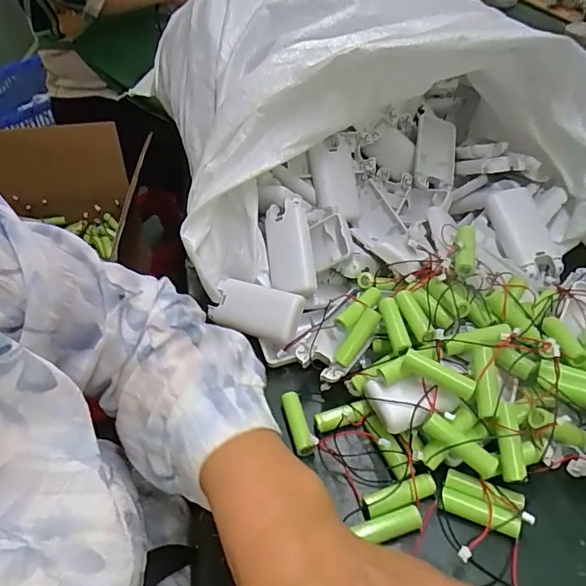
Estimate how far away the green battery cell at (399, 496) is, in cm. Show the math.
Endpoints: (363, 509), (435, 483)
True span ~ 5.0 cm
Span in the image = sqrt((435 - 363)**2 + (509 - 483)**2) = 77 px
Focal length ~ 480 px
Distance = focal length * true span / span in the image = 480 * 5.0 / 77 = 31.2 cm
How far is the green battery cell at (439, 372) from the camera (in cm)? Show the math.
Endpoints: (403, 355), (474, 392)
True span ~ 5.5 cm
Span in the image = sqrt((474 - 403)**2 + (392 - 355)**2) = 80 px
Distance = focal length * true span / span in the image = 480 * 5.5 / 80 = 33.0 cm
